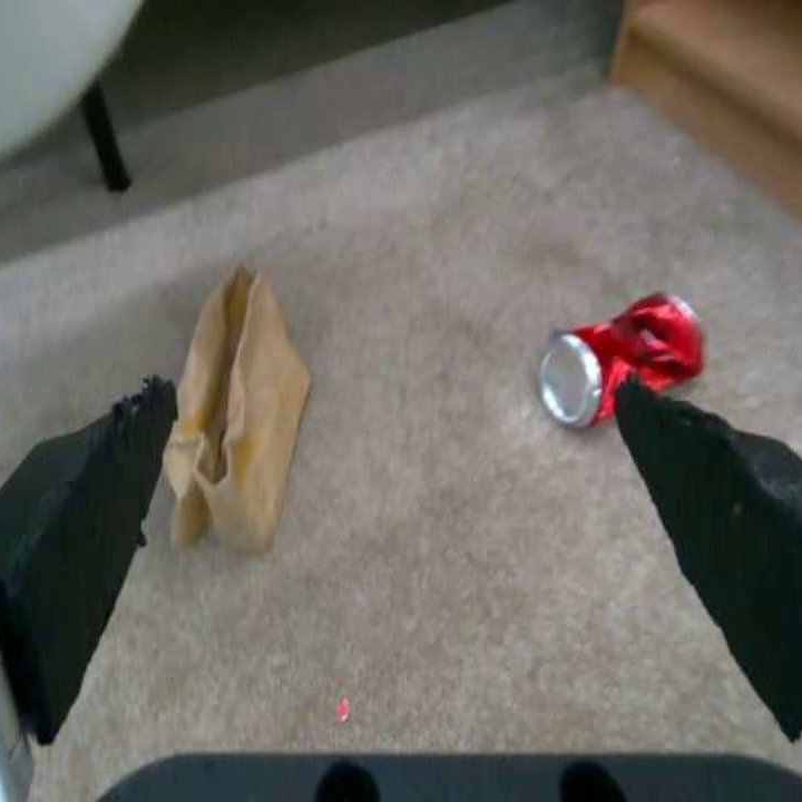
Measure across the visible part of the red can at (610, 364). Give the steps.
Actual size ≈ 12.4 cm
Edge pixels: (539, 393), (702, 328)
Size in the image = √((702 − 539)² + (393 − 328)²) = 175 px
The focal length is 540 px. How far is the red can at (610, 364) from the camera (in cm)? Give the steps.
Distance = focal length × actual size ÷ size in the image = 540 × 12.4 ÷ 175 = 38.3 cm
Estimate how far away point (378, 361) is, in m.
0.457
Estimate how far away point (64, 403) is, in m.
0.452
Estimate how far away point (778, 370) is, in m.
0.428
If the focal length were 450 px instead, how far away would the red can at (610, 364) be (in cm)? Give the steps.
Distance = focal length × actual size ÷ size in the image = 450 × 12.4 ÷ 175 = 31.9 cm
